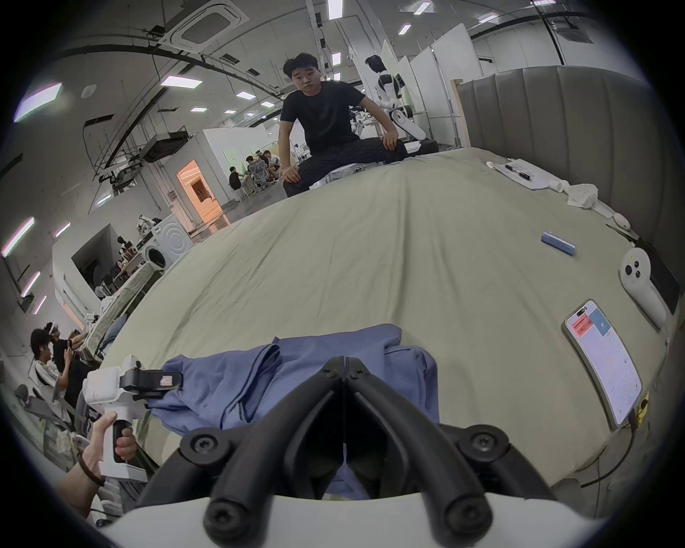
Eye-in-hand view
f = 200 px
I'm trying to tell which is farther from the camera, point (456, 211) or point (419, 353). Point (456, 211).
Depth to point (363, 182), please. ~75.8 cm.
From the camera, how far is point (181, 181)? ~536.7 cm.
Estimate the distance that separates point (181, 181) and point (363, 182). ~812.4 cm.
Judge whether point (176, 250) lies more than 440 cm away from the camera. Nope.
Tell me the distance between the camera and point (429, 190). ~48.7 cm.
